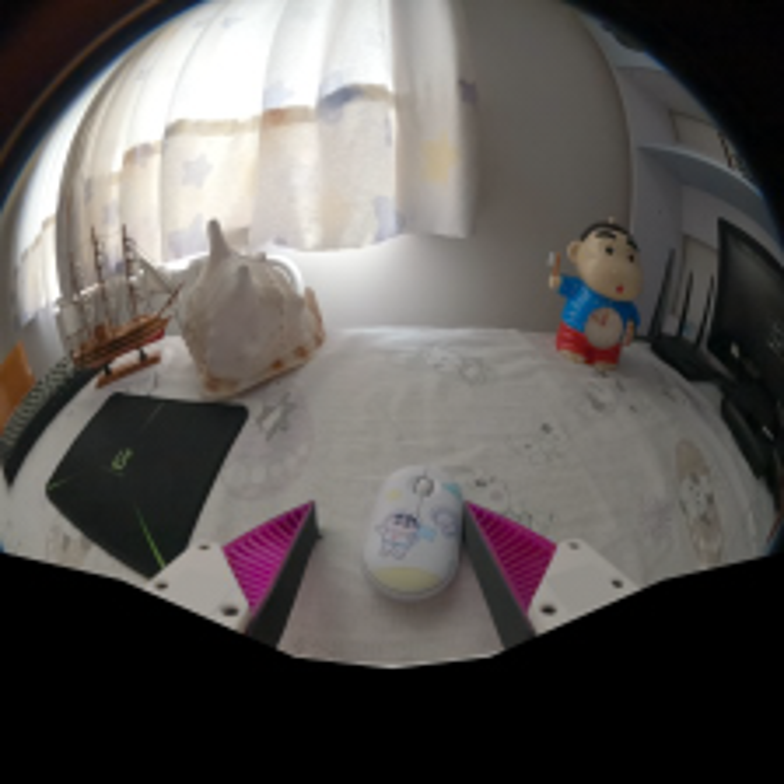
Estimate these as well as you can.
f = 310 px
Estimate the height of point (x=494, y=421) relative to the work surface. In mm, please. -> 0 millimetres
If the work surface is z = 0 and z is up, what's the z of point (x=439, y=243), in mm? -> 102 millimetres
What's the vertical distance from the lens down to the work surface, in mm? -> 191 millimetres
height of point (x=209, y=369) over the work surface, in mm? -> 30 millimetres
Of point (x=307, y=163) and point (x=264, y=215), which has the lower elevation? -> Point (x=264, y=215)
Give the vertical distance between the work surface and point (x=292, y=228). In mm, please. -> 143 millimetres
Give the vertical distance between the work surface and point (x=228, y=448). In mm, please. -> 0 millimetres
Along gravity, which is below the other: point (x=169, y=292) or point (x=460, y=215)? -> Point (x=169, y=292)
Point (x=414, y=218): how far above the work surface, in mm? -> 154 millimetres
